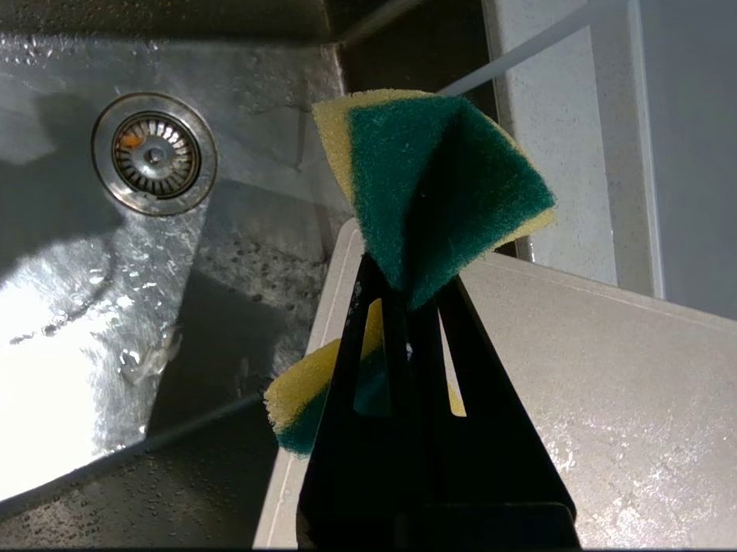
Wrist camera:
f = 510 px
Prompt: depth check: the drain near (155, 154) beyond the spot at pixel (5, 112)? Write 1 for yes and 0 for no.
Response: 1

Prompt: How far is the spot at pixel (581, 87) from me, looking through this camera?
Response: 578 millimetres.

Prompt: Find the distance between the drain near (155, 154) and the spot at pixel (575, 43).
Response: Looks like 469 millimetres.

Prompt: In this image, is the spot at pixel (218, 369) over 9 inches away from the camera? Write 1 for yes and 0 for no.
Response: 1

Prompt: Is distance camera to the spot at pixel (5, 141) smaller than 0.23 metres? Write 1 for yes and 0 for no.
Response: 0

